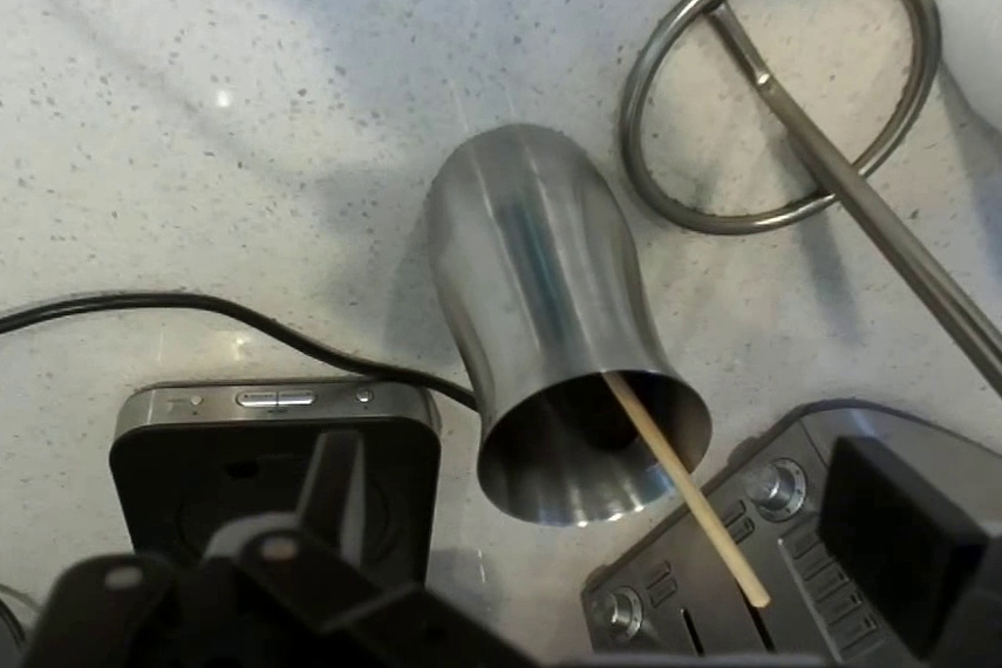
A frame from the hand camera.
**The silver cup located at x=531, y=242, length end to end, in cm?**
17.1 cm

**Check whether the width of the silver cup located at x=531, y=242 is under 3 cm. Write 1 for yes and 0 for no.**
0

